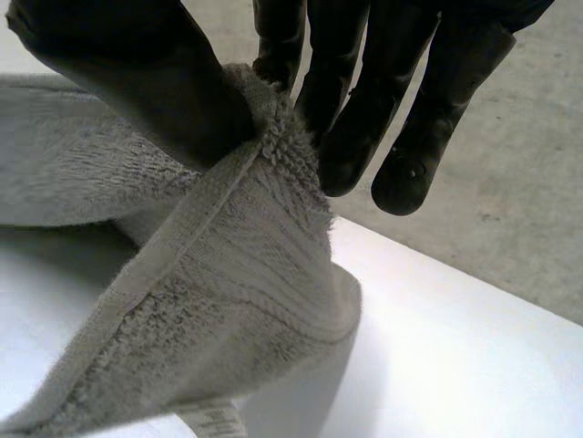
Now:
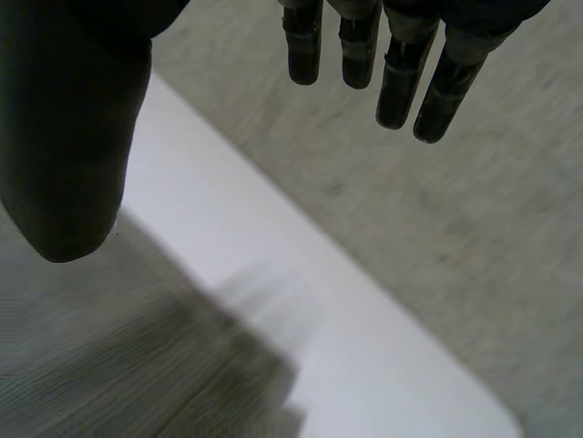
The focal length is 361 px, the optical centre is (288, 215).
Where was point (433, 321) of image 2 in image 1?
[496, 274]
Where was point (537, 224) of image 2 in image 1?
[557, 160]
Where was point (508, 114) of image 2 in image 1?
[497, 79]
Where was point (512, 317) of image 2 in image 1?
[565, 247]
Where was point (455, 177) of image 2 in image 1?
[471, 145]
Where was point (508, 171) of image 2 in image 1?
[515, 125]
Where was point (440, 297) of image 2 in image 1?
[495, 251]
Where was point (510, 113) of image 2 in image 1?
[499, 78]
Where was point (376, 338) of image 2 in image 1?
[453, 302]
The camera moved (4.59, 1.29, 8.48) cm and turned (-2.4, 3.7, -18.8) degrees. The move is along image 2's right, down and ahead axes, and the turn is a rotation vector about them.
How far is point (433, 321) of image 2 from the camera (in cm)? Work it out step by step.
In image 1: (496, 274)
Lens distortion: small
Without the rotation = (496, 274) rotated by (2.4, -3.7, 18.8) degrees = (439, 315)
Disparity in x = 439 - 433 = 6 px, too small to triangulate
Estimated depth ≈ 57.2 cm
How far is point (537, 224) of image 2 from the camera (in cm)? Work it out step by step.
In image 1: (557, 160)
Lens distortion: small
Without the rotation = (557, 160) rotated by (2.4, -3.7, 18.8) degrees = (529, 230)
Disparity in x = 529 - 537 = -8 px, too small to triangulate
Estimated depth ≈ 49.6 cm
